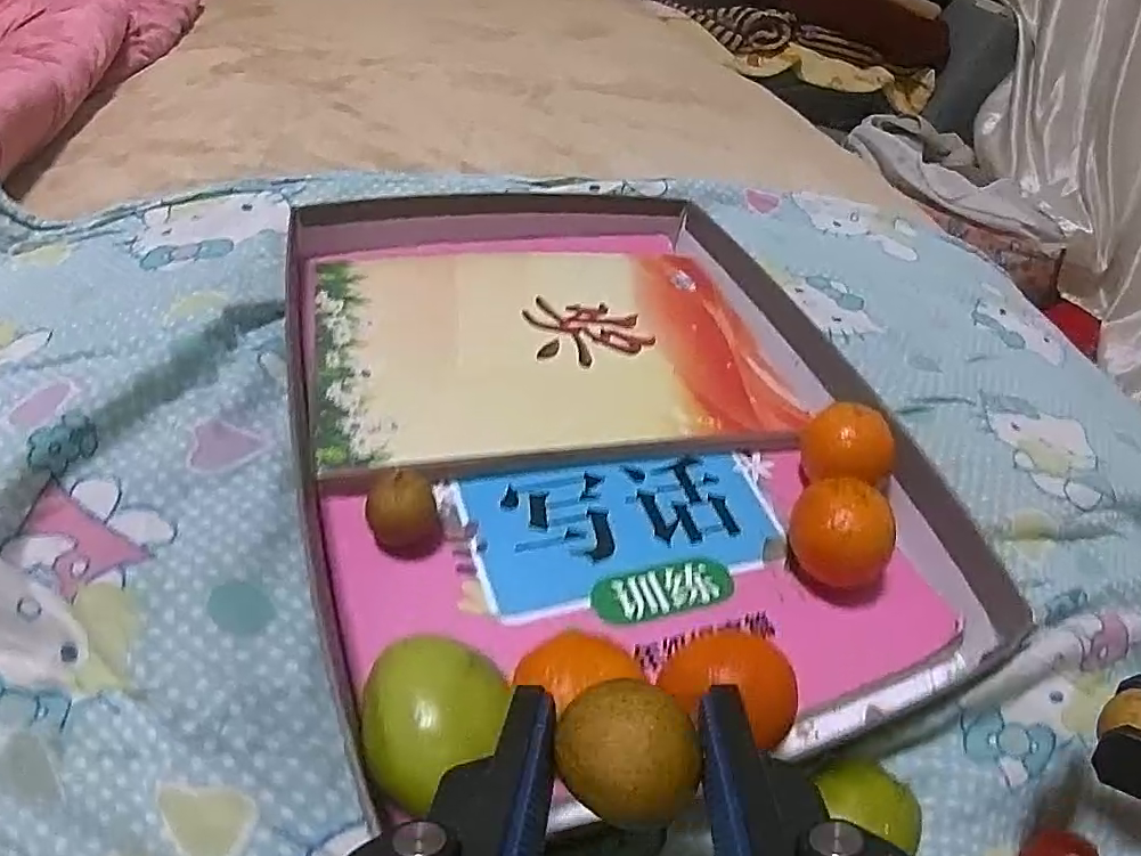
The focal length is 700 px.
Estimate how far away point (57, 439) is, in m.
0.177
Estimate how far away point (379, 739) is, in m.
0.148
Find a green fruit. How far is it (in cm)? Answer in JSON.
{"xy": [432, 702], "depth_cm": 15.2}
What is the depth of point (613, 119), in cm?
56.3
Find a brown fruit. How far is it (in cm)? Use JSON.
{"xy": [400, 502], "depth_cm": 21.0}
